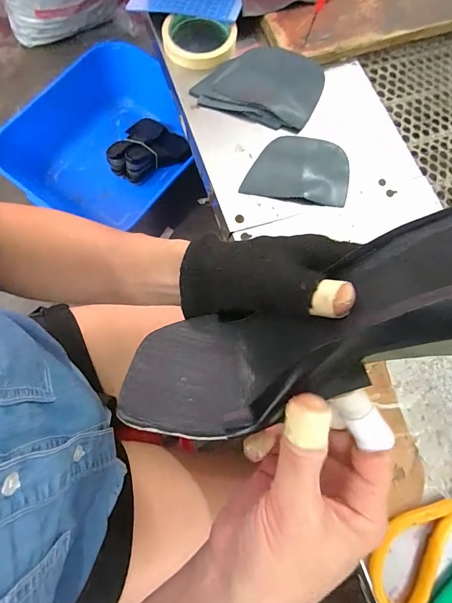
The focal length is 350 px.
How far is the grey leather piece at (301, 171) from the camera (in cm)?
39.9
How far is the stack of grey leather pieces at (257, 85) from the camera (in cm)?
42.5
